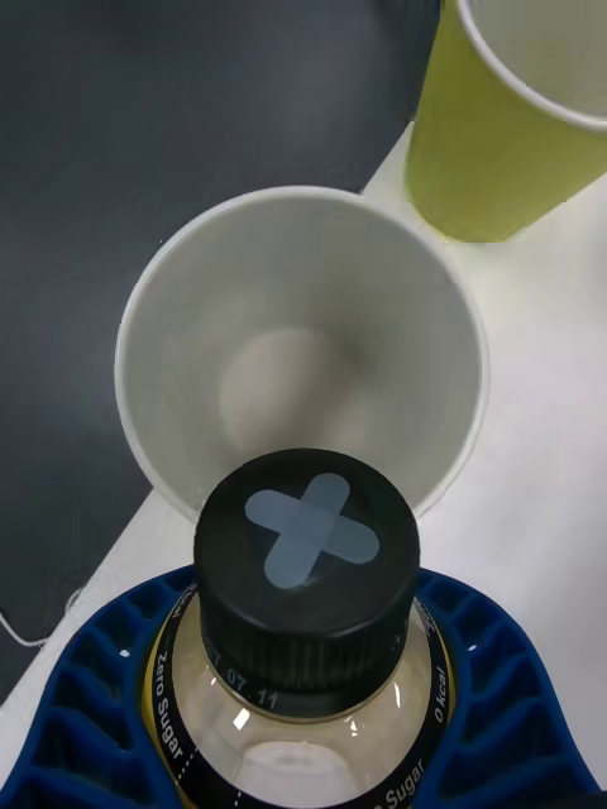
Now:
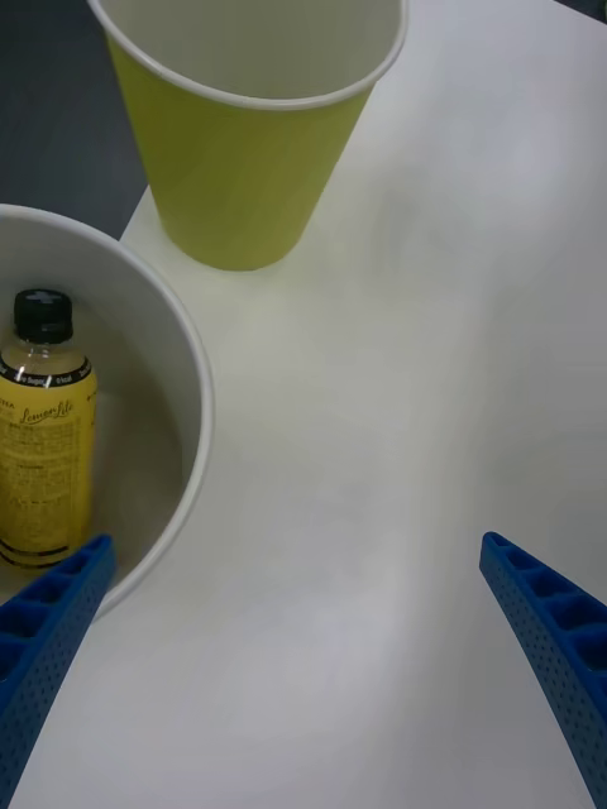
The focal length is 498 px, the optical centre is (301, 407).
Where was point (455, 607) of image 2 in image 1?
[579, 599]
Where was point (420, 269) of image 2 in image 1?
out of view
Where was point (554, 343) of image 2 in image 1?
out of view
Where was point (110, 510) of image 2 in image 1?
[307, 431]
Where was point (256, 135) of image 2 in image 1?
[561, 143]
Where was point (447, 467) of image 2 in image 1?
out of view
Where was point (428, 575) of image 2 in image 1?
[562, 565]
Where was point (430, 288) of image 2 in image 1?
out of view
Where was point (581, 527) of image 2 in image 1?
out of view
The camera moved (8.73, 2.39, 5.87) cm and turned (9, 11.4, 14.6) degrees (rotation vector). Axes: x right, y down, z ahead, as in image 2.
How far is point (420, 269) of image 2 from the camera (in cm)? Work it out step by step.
Match in image 1: out of view, so can't triangulate
Depth ≈ 55.3 cm
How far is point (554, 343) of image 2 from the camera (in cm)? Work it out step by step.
Match in image 1: out of view, so can't triangulate
Depth ≈ 56.0 cm
